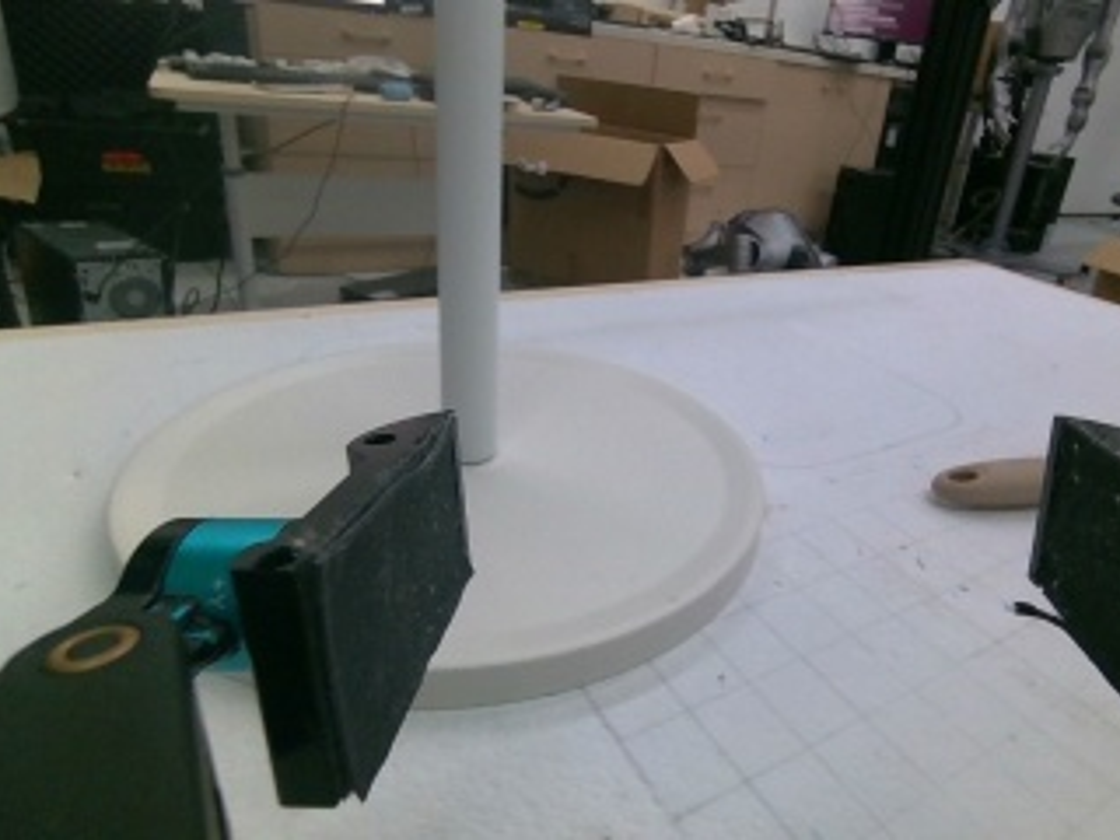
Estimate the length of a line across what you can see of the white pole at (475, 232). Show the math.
True size ≈ 1.8 cm
Edges: (439, 232), (498, 232)
Apparent size = 498 - 439 = 59 px
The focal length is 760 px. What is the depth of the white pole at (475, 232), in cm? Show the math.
Distance = focal length × true size / apparent size = 760 × 1.8 / 59 = 23.2 cm
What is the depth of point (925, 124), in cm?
141.5
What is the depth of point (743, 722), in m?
0.190
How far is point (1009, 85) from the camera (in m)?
3.359
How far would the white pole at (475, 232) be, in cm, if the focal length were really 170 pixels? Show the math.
Distance = focal length × true size / apparent size = 170 × 1.8 / 59 = 5.2 cm
